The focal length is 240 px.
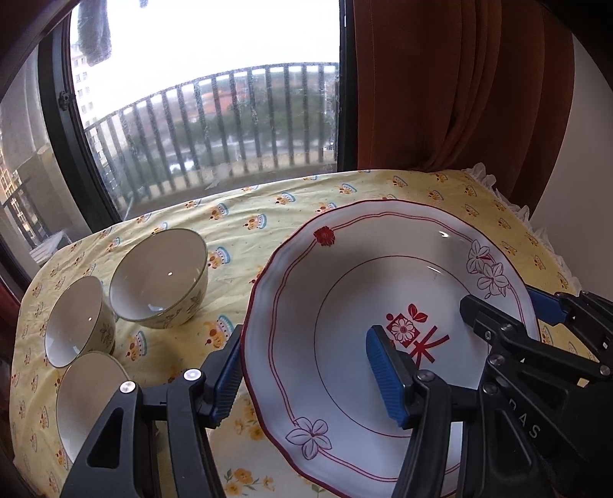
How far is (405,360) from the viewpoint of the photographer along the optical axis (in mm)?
85

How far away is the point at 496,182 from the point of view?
43.5cm

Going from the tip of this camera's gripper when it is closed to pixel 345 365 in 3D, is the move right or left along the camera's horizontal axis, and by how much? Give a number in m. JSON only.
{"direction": "right", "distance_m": 0.019}

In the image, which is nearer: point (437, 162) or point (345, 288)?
point (345, 288)

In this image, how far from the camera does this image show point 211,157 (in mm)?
504

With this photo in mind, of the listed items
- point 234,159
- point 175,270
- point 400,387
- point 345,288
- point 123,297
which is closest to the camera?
point 400,387

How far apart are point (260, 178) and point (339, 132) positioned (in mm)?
237

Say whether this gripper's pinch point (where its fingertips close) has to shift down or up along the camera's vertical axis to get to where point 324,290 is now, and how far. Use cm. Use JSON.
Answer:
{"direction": "up", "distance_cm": 2.2}

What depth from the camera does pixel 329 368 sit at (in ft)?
0.365

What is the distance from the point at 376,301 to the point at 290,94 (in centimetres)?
52.4

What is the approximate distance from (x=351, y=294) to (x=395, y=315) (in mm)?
29

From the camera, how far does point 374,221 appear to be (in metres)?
0.136

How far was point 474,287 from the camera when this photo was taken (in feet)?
0.408

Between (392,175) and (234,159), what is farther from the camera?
(234,159)

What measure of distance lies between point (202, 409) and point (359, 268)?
0.107 metres

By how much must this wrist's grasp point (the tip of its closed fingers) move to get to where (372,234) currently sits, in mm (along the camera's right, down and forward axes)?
(37, -55, 5)

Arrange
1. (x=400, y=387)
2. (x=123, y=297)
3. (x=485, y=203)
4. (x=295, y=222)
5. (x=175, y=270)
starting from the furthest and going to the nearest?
(x=485, y=203) > (x=295, y=222) > (x=175, y=270) > (x=123, y=297) > (x=400, y=387)

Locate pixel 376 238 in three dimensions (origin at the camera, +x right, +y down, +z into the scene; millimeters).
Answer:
(39, -18, 136)

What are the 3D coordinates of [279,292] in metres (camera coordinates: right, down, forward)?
(-0.014, 0.012, 0.112)

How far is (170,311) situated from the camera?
171 mm

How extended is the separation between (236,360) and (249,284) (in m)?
0.181

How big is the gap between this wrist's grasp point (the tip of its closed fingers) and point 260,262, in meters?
0.175

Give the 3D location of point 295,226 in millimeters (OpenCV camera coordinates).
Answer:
(-20, -59, 336)

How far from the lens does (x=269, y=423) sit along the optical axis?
0.257 feet

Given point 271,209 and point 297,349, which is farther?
point 271,209

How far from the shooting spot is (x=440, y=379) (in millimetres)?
68

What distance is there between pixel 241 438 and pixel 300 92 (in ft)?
2.030
